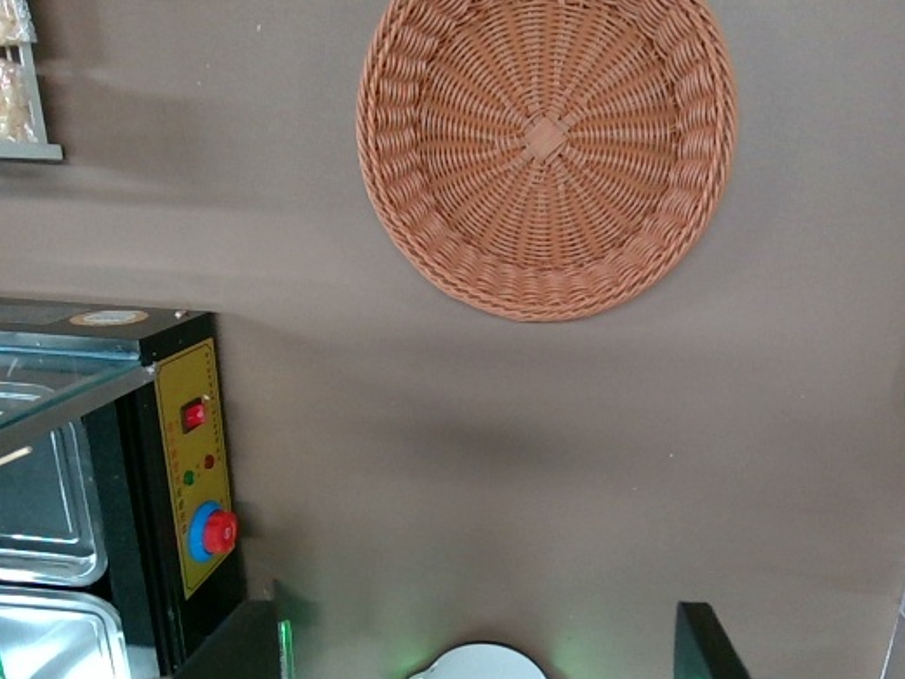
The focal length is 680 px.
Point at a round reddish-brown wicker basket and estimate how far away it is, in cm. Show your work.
Pixel: (549, 110)
Opposite edges: (360, 145), (733, 145)
Size in the image = 733 - 360 = 373 px
Real size ~ 29.0 cm
Depth = focal length * real size / size in the image = 680 * 29.0 / 373 = 52.9 cm
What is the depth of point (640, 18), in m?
0.52
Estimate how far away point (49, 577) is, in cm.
62.2
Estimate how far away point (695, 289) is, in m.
0.60
